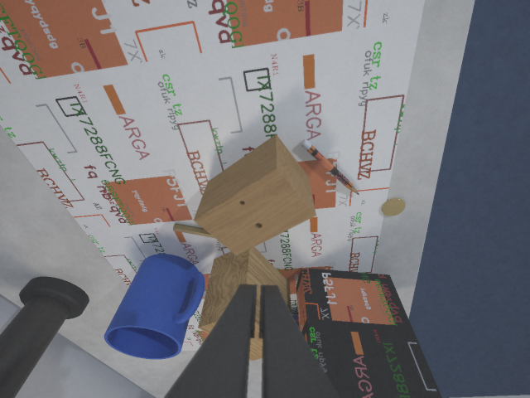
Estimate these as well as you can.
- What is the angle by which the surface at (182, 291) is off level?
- approx. 89 degrees
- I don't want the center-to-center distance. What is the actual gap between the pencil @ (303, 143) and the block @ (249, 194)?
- approx. 13 mm
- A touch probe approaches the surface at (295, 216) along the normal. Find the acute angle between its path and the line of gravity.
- approx. 0 degrees
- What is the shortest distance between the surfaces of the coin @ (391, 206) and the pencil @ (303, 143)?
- approx. 34 mm
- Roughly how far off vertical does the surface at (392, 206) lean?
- approx. 90 degrees
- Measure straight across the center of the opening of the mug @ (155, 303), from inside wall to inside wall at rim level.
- approx. 79 mm
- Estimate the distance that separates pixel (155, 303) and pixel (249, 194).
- approx. 186 mm
